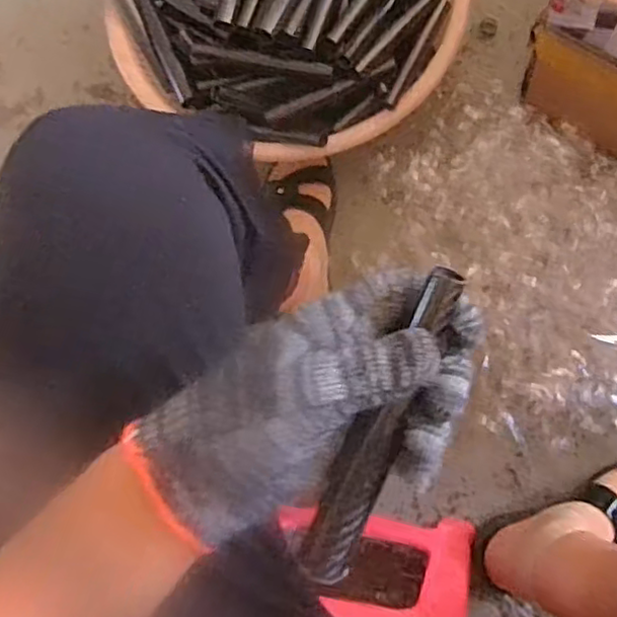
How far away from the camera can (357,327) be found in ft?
0.932

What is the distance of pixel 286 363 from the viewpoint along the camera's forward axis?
0.894ft

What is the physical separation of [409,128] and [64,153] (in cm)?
51.1

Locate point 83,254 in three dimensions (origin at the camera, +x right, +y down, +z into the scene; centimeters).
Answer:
(-11.4, -3.3, 37.3)

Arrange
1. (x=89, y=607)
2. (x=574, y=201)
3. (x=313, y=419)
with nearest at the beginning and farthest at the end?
(x=313, y=419)
(x=89, y=607)
(x=574, y=201)

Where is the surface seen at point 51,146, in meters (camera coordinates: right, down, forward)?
(-0.127, -0.086, 0.353)

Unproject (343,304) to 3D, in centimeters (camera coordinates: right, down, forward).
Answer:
(1.7, -0.3, 28.6)

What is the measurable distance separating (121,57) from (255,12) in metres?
0.175

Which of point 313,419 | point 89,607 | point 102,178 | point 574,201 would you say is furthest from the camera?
point 574,201

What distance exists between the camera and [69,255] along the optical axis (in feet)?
1.222

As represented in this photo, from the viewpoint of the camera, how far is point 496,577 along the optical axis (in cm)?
64.8

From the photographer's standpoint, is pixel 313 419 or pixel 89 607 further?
pixel 89 607

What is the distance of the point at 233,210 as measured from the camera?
1.307 ft

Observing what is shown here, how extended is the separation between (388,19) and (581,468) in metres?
0.538

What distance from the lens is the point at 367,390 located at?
0.268m

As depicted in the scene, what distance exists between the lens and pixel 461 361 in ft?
0.928

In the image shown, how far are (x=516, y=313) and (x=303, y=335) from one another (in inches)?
18.33

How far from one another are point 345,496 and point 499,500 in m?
0.489

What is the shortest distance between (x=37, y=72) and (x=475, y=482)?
0.746 meters

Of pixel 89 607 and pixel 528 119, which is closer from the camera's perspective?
pixel 89 607

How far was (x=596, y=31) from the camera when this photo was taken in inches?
19.78

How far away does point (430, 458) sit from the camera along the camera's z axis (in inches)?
11.19

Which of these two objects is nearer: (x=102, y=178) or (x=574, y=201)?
(x=102, y=178)
